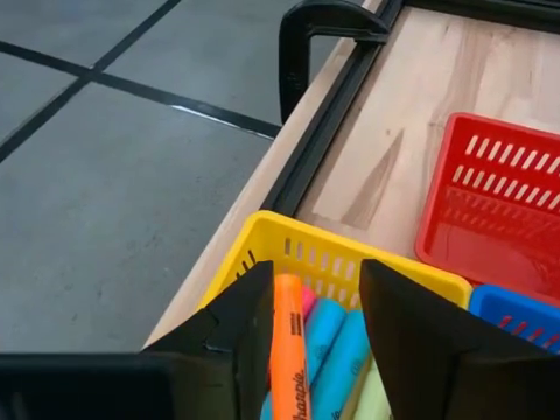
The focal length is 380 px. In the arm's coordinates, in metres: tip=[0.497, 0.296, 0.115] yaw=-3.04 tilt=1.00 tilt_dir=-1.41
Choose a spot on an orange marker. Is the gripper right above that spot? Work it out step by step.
Orange marker: pixel (286, 343)
Going straight down, the gripper lands at: (326, 369)
Error right in the picture ≈ -0.018 m
Error up in the picture ≈ 0.009 m
Picture right, in the arm's axes = (cos(yaw), sin(yaw)) = (cos(-3.04), sin(-3.04)) = (-0.995, -0.101)
Picture up, in the arm's axes = (-sin(yaw), cos(yaw)) = (0.101, -0.995)
Move = error right × picture right + error up × picture up = -0.018 × (-0.995, -0.101) + 0.009 × (0.101, -0.995) = (0.019, -0.007) m
Goal = tip + move = (0.497, 0.296) + (0.019, -0.007) = (0.516, 0.289) m
Length of the move = √(0.019² + (-0.007)²) = 0.02025 m
Lined up (within 0.02 m)? 0.02025 ≥ 0.02, so no
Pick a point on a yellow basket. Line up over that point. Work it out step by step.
Yellow basket: pixel (261, 238)
Going straight down, the gripper lands at: (326, 369)
Error right in the picture ≈ -0.030 m
Error up in the picture ≈ 0.061 m
Picture right, in the arm's axes = (cos(yaw), sin(yaw)) = (cos(-3.04), sin(-3.04)) = (-0.995, -0.101)
Picture up, in the arm's axes = (-sin(yaw), cos(yaw)) = (0.101, -0.995)
Move = error right × picture right + error up × picture up = -0.030 × (-0.995, -0.101) + 0.061 × (0.101, -0.995) = (0.036, -0.058) m
Goal = tip + move = (0.497, 0.296) + (0.036, -0.058) = (0.533, 0.238) m
Length of the move = √(0.036² + (-0.058)²) = 0.068 m
Lined up already (within 0.02 m)? 0.068 ≥ 0.02, so no
